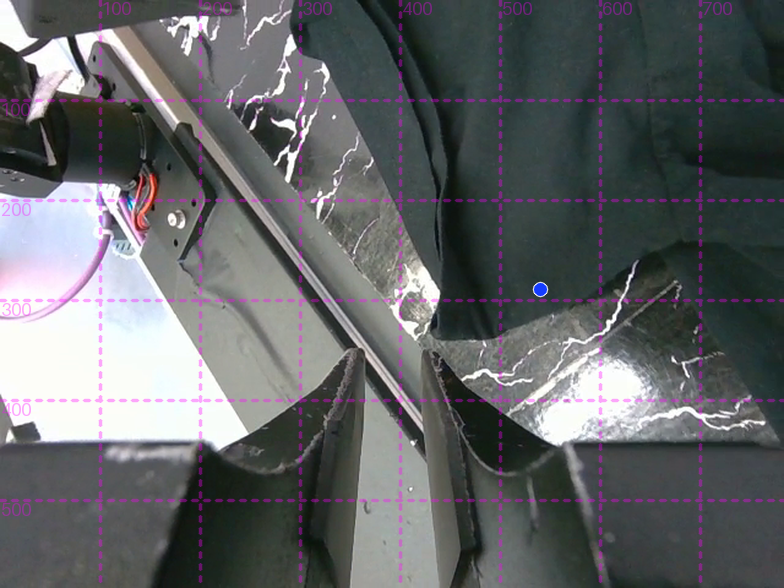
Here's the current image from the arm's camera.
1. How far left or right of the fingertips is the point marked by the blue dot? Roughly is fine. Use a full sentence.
Measured left/right from the fingertips, the point marked by the blue dot sits 6 cm to the right.
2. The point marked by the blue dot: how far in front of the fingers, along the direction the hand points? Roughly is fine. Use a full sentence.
Only counting the approach direction, the point marked by the blue dot is forward of the fingertip plane by 6 cm.
